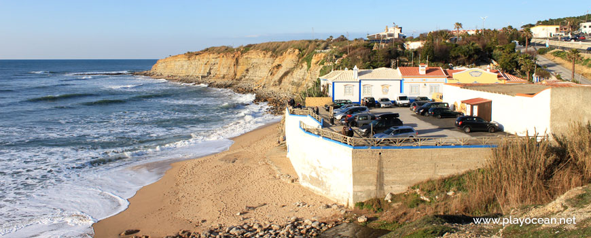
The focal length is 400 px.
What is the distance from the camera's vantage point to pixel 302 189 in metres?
20.2

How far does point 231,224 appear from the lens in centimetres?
1702

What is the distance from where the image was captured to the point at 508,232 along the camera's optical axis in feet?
36.2

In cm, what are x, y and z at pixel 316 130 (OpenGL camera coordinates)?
(103, -56, -1980)

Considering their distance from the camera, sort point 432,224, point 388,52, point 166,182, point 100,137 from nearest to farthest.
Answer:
point 432,224 → point 166,182 → point 100,137 → point 388,52

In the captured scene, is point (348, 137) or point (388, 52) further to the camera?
point (388, 52)

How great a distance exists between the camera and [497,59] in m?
50.8

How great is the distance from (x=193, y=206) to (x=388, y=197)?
9240 mm

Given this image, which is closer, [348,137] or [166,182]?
[348,137]

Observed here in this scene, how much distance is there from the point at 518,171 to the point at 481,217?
2.59 meters

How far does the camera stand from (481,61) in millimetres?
52656

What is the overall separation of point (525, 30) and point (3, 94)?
8806 centimetres

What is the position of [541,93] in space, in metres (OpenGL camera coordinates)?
(11.40, 1.18, -18.52)

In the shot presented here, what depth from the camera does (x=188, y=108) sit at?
2115 inches

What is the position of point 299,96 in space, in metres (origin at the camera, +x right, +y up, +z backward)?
(0.41, 2.44, -44.25)

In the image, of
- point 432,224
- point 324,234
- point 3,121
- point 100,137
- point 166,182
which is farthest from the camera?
point 3,121

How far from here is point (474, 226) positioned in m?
12.2

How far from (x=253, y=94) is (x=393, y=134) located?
53.3 meters

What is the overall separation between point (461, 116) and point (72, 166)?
24.1m

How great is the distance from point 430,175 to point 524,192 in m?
3.55

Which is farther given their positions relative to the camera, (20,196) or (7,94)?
(7,94)

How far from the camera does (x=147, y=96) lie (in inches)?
2709

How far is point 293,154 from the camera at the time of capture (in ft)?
77.6
